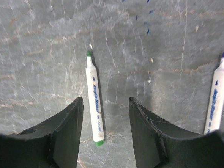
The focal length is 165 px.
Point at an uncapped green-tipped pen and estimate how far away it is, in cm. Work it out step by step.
Position in the image: (94, 100)
Edges: (90, 50), (99, 145)
Apparent span = sqrt((99 - 90)^2 + (145 - 50)^2) = 95 px
Real span: about 11.4 cm
Distance from the camera = focal length * real span / apparent span = 165 * 11.4 / 95 = 19.8 cm
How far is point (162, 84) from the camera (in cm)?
18.6
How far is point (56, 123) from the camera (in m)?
0.086
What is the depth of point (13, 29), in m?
0.211
